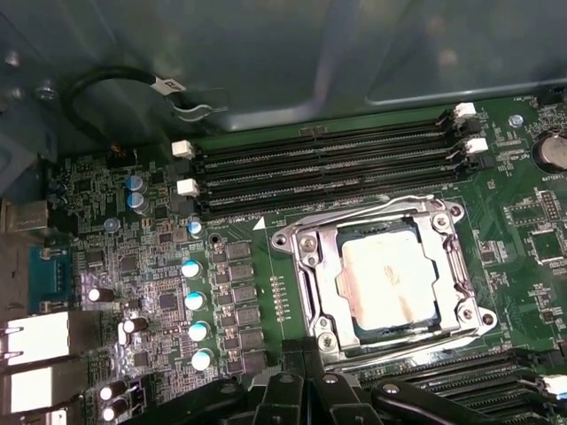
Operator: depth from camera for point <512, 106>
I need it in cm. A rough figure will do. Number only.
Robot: 20
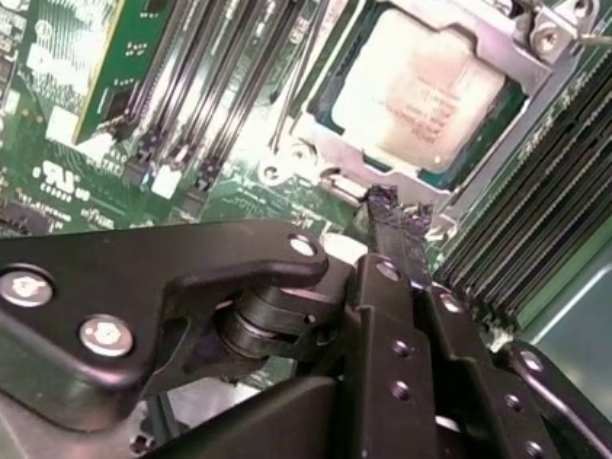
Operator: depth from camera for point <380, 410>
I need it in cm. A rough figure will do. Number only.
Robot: 7
